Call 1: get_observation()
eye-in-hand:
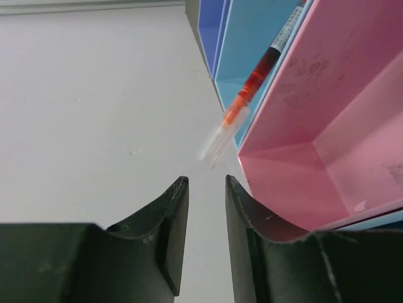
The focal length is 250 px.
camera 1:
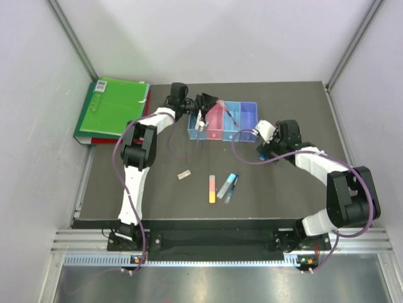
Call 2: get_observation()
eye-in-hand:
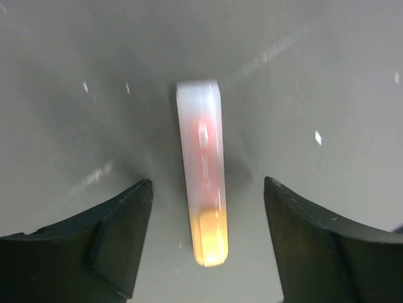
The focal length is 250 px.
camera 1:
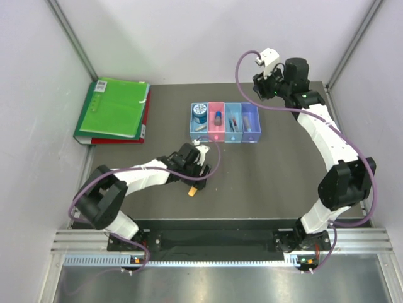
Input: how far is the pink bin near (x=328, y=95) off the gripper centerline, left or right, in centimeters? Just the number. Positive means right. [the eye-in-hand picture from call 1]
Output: 7.2
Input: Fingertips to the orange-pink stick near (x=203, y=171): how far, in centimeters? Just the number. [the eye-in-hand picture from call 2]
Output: 1.1
